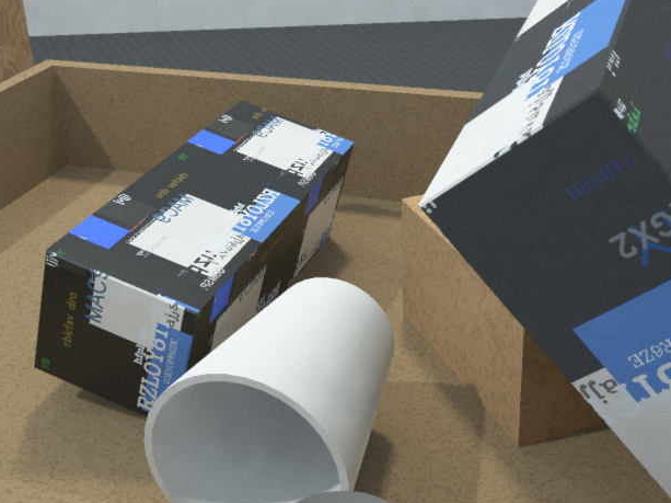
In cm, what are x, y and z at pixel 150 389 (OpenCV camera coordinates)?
(-7.9, 5.9, 45.0)

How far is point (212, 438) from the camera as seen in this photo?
411 millimetres

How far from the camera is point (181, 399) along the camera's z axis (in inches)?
15.27

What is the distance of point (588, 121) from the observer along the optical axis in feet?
0.89

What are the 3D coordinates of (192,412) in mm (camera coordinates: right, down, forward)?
(-54, 61, 401)

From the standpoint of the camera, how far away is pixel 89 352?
453 mm

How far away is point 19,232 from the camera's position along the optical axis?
64.1cm

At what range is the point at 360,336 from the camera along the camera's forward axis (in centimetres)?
40.5

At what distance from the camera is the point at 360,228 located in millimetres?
629

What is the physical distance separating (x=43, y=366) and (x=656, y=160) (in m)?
0.30

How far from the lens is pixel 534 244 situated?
0.977 feet

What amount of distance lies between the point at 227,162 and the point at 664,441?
28.5 cm

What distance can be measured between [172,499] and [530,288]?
16.4 cm

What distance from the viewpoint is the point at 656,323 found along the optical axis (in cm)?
29.7

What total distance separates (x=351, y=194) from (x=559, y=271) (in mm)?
378

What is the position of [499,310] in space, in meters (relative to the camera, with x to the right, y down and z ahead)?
(0.067, 0.024, 0.427)
